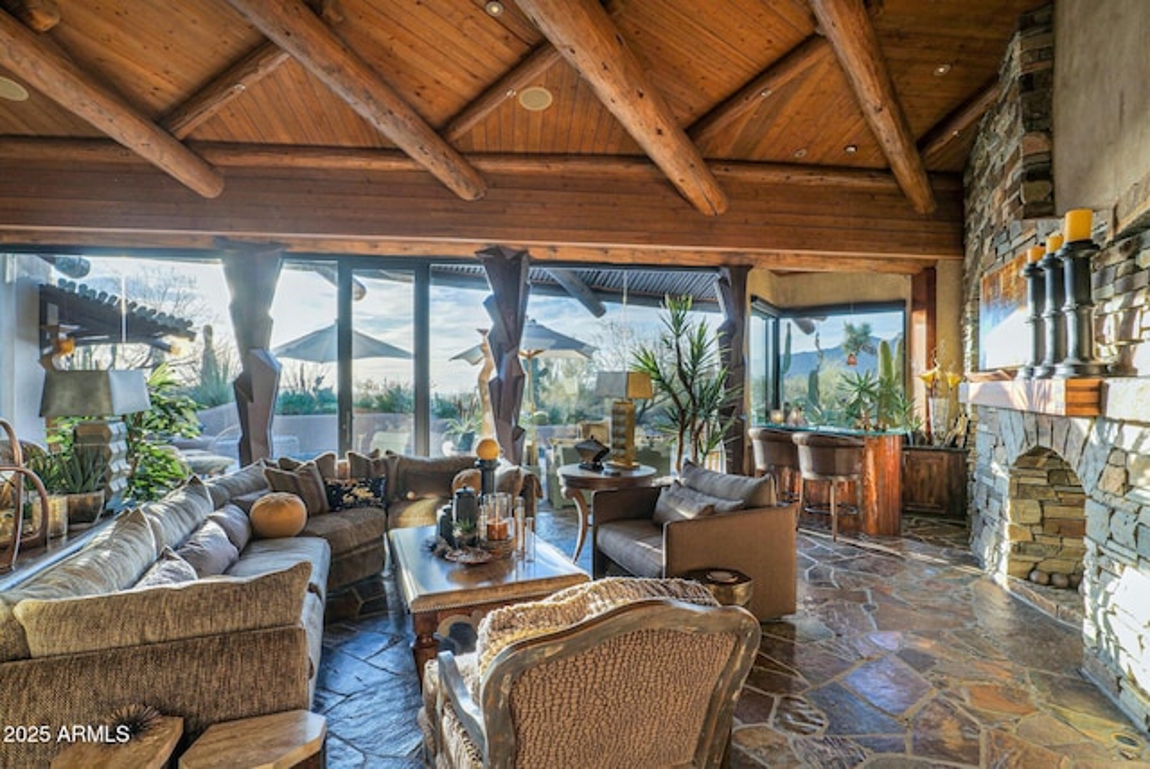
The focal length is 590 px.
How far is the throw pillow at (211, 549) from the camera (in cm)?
291.0
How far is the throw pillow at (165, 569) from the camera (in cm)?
226.0
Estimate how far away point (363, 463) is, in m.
4.824
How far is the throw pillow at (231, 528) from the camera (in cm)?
346.2
